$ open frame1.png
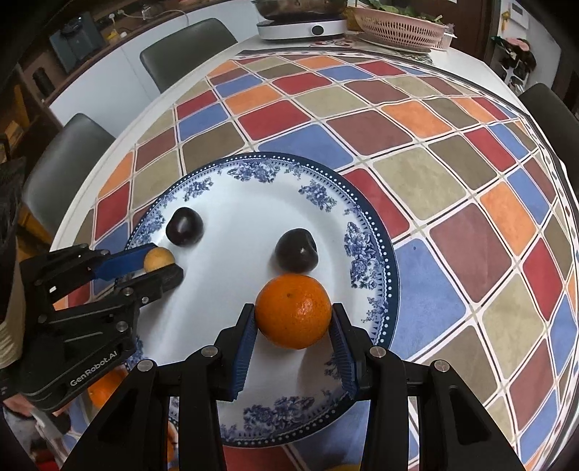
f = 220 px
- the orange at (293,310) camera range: 9.8 cm
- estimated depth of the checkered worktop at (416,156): 17.3 cm
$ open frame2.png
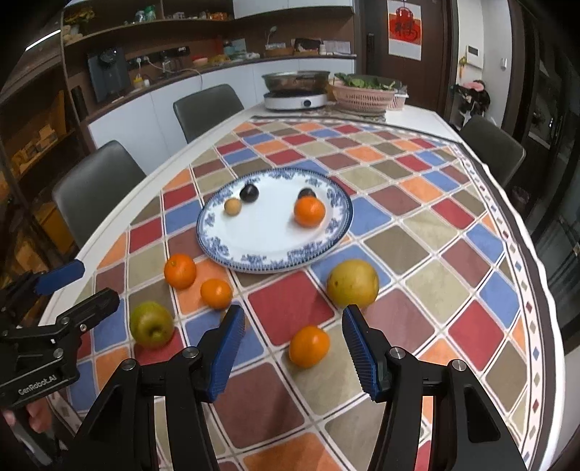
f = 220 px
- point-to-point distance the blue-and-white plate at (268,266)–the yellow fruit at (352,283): 9.4 cm
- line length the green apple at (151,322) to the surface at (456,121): 242.3 cm
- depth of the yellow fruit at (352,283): 18.3 cm
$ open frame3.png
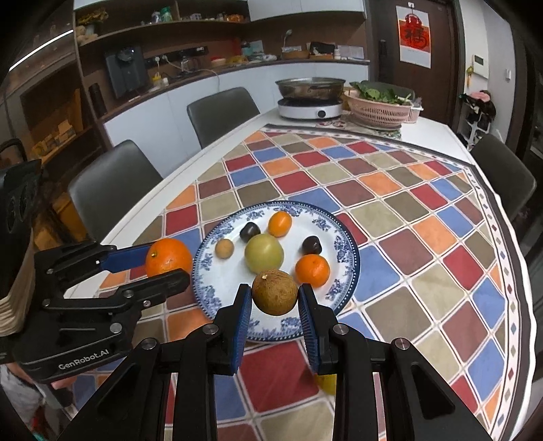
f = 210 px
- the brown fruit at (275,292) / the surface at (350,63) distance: 191.1 cm
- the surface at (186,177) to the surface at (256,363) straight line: 44.8 cm
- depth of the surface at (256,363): 18.7 cm
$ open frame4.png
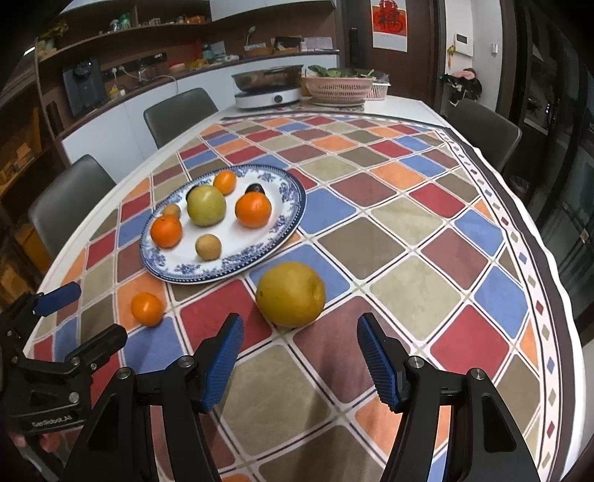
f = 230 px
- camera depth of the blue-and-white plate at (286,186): 28.2 cm
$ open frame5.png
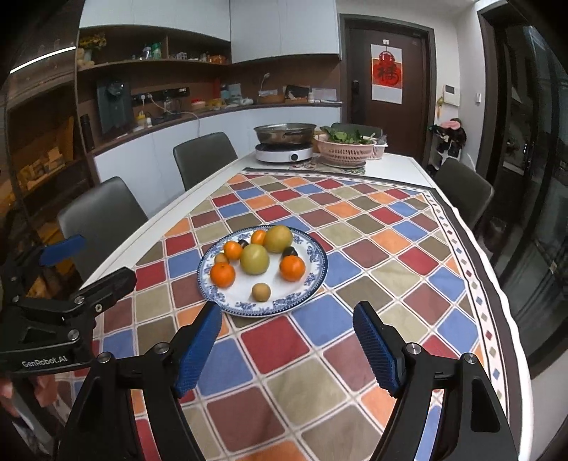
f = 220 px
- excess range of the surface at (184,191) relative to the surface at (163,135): 27.8 cm
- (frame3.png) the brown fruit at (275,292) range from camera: 11.1 cm
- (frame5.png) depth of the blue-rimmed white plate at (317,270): 34.3 cm
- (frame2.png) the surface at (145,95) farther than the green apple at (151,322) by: 54.8 cm
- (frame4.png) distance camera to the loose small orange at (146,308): 16.3 cm
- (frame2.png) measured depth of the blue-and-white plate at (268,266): 23.7 cm
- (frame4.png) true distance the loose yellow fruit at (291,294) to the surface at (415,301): 11.0 cm
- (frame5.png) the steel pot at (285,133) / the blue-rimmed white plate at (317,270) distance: 59.3 cm
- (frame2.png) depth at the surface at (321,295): 22.5 cm
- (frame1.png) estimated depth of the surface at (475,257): 12.9 cm
